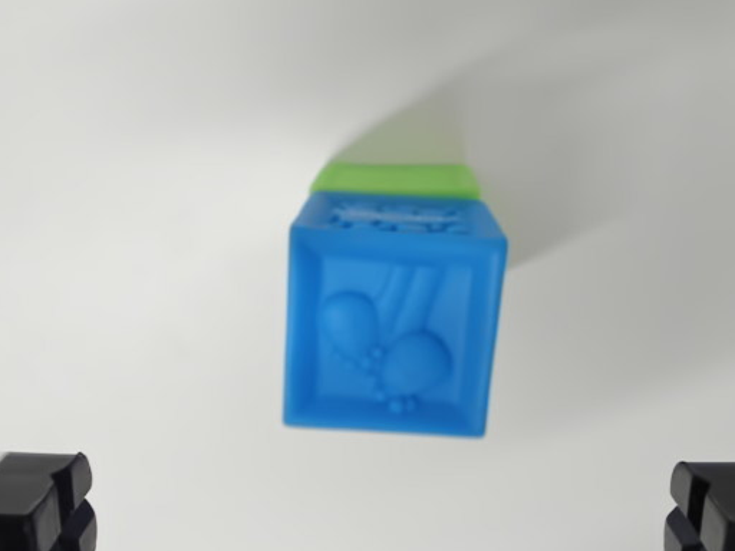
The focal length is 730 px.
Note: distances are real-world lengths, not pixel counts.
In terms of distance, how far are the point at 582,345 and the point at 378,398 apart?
5.21 inches

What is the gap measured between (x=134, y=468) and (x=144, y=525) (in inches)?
1.12

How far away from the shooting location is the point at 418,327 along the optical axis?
0.184 metres

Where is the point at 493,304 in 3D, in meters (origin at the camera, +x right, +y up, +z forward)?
(0.031, -0.007, 0.180)

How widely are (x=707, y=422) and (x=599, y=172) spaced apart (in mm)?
116

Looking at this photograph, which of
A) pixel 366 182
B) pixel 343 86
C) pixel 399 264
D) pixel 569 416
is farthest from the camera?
pixel 569 416

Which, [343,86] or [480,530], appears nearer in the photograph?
[343,86]

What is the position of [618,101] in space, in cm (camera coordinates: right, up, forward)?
(9.2, 6.4, 26.5)

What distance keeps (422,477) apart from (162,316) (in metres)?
0.128

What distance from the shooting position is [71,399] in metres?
0.309

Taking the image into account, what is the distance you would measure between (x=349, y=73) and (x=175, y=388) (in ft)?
0.479

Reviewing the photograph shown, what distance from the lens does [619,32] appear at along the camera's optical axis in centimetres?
25.9

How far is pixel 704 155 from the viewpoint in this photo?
0.269 metres

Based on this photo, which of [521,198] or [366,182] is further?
[521,198]

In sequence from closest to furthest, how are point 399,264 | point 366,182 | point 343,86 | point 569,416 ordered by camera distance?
point 399,264 < point 366,182 < point 343,86 < point 569,416

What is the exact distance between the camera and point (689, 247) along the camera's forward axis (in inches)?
10.96

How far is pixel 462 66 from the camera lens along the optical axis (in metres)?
0.265

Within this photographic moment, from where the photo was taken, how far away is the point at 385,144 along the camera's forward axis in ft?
0.897

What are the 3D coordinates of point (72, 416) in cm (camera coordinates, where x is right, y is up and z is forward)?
(-12.4, -5.9, 31.1)

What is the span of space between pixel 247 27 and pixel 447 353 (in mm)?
149

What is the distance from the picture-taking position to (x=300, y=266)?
0.586 ft

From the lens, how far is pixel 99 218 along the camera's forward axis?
287 millimetres

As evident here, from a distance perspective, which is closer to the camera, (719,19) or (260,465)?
(719,19)
